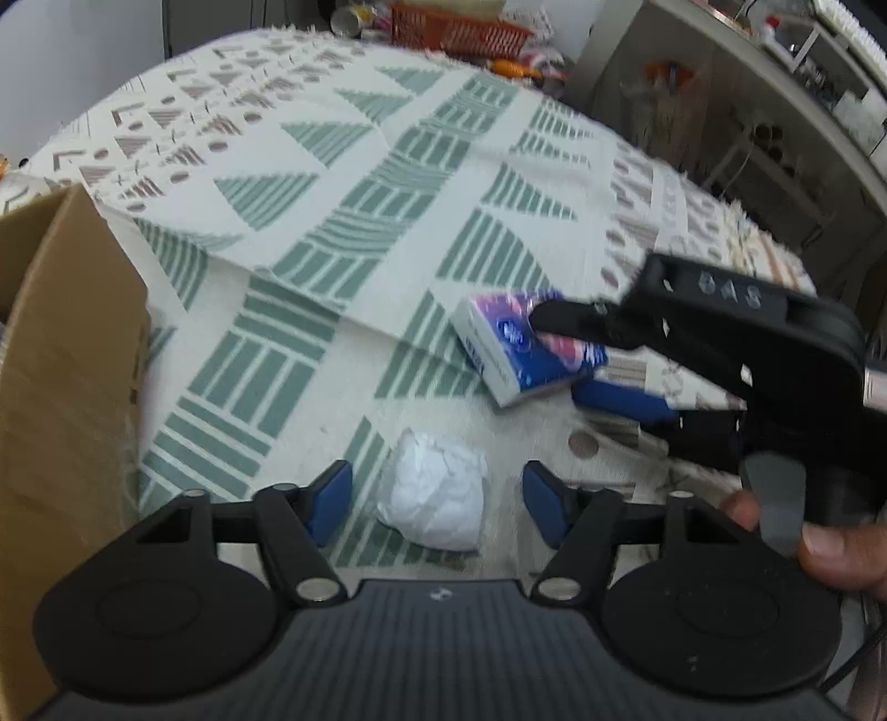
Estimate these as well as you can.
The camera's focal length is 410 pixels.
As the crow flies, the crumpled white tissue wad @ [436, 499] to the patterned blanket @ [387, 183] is twenty-one centimetres.
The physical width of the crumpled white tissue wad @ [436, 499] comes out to four centimetres.
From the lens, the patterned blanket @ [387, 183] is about twenty-six centimetres away.
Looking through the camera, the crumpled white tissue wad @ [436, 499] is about fourteen centimetres away.
